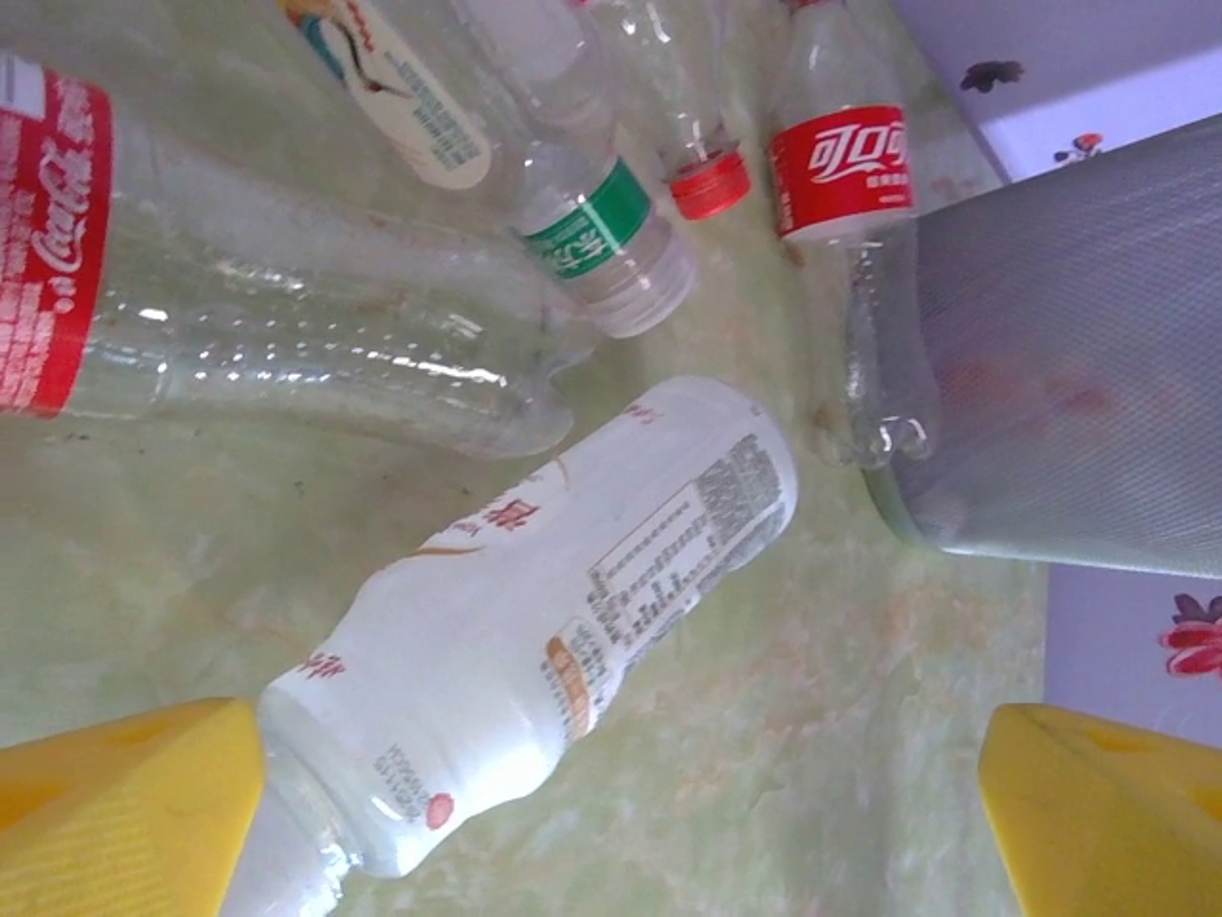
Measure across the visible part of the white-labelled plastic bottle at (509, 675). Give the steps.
Real span ~ 6.1 cm
Endpoints: (394, 566), (575, 738)
Span in pixels = sqrt((575 - 394)**2 + (738 - 566)**2) = 250 px
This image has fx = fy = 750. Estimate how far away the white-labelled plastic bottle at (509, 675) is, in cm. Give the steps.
Depth = focal length * real span / span in pixels = 750 * 6.1 / 250 = 18.3 cm
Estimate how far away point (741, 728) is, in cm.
33.7
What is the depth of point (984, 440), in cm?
35.4
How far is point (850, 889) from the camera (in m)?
0.399
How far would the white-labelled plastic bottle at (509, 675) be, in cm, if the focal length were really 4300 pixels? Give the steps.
Depth = focal length * real span / span in pixels = 4300 * 6.1 / 250 = 104.9 cm
